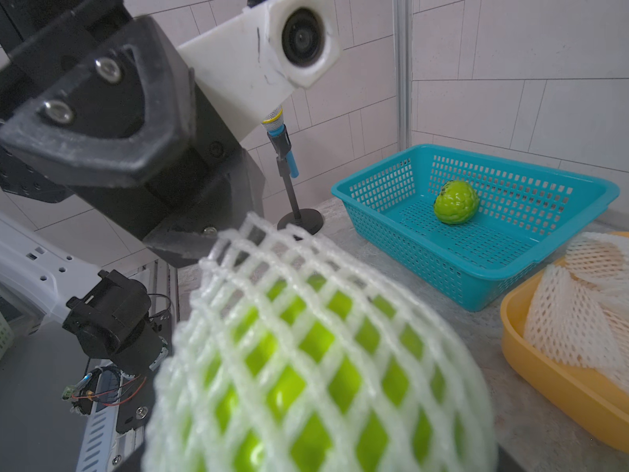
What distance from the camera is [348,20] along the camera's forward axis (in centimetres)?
65.1

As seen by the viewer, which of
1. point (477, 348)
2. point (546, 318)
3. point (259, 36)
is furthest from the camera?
point (477, 348)

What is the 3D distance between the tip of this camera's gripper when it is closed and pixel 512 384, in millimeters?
310

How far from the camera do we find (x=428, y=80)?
686 millimetres

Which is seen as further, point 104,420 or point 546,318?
point 104,420

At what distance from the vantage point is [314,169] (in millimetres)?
757

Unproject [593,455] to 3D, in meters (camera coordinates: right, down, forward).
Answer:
(0.255, 0.186, 0.228)

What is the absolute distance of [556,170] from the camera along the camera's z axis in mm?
400

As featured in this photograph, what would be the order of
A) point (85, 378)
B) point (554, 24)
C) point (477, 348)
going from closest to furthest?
1. point (477, 348)
2. point (85, 378)
3. point (554, 24)

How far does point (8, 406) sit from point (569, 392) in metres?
0.76

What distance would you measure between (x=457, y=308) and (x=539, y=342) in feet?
0.33

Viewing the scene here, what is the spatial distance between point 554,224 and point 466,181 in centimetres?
16.0

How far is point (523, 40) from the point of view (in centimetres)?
48.2

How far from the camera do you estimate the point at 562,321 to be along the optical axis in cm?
28.5

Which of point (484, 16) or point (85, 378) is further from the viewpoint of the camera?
point (484, 16)

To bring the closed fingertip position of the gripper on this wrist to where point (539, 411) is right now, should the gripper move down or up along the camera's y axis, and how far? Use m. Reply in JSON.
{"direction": "down", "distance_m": 0.114}

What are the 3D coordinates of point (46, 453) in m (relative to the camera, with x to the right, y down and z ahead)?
(-0.356, 0.268, 0.339)

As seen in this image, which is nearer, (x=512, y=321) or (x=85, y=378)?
(x=512, y=321)

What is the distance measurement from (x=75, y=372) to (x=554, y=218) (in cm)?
81.7

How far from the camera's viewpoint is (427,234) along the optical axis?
518 millimetres

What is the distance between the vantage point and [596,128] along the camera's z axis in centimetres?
43.4

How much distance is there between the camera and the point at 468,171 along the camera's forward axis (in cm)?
51.6

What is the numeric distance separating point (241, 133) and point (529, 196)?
493mm

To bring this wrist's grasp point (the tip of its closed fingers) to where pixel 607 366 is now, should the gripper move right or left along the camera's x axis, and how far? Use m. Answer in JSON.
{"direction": "right", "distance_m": 0.295}

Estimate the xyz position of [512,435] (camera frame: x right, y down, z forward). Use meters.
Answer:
(0.198, 0.185, 0.252)

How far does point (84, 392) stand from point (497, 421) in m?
0.54

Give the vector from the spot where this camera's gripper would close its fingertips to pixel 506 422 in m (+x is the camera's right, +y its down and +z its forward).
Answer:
(0.197, 0.124, 0.168)
